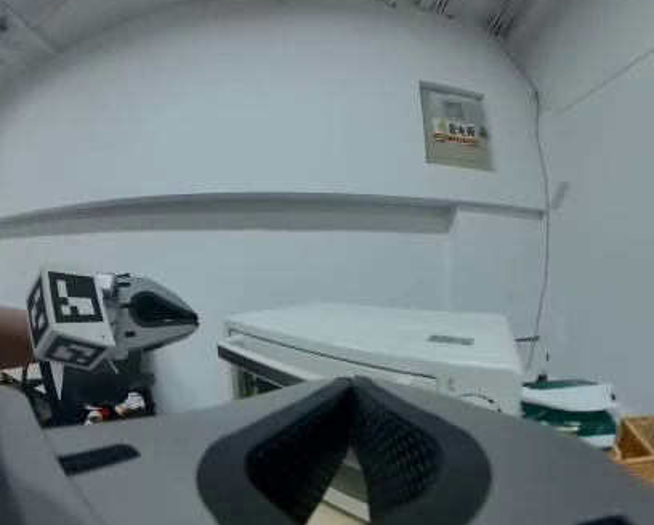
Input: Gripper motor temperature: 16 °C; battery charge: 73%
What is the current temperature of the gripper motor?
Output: It is 16 °C.
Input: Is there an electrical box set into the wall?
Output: Yes, there is.
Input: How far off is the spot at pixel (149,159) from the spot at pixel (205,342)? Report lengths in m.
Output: 1.06
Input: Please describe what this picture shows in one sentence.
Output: A gripper's dark jaws are in the foreground before a white countertop-style oven, with a second gripper bearing a patterned cube at the left and white walls behind.
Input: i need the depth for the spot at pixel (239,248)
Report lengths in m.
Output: 1.27
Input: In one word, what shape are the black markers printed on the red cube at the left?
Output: Square, although the cube is white.
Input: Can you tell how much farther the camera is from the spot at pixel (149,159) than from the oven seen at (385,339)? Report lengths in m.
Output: 0.88
